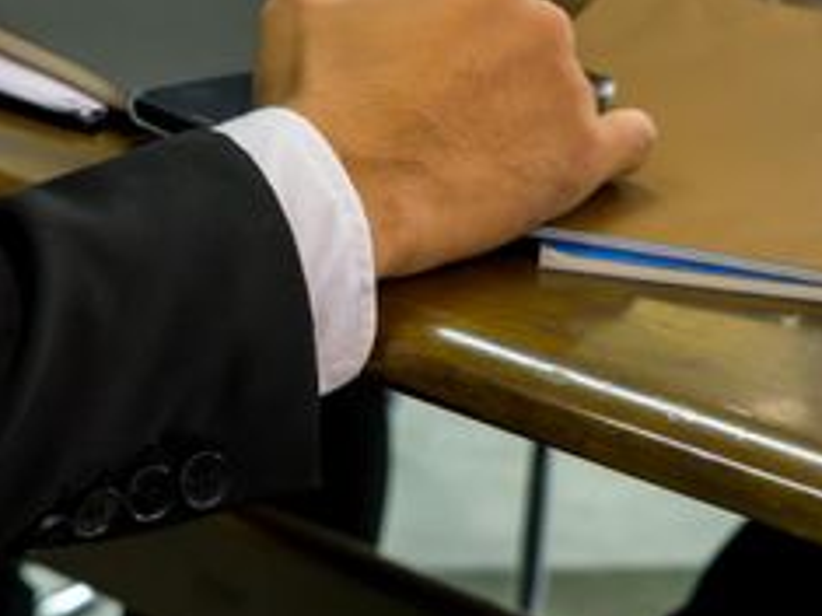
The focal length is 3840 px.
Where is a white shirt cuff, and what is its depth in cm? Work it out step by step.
Position in the image: (320, 236)
Edge pixels: (278, 110), (362, 369)
Size in the image = sqrt((362 - 278)^2 + (369 - 110)^2) = 272 px
Actual size ≈ 8.1 cm
Depth = focal length * actual size / size in the image = 3840 * 8.1 / 272 = 114.4 cm
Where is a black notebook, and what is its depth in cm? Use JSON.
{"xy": [134, 8], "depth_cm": 130.3}
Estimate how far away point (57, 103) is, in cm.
124.8
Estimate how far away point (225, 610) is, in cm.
179.1
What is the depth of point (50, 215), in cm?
112.4
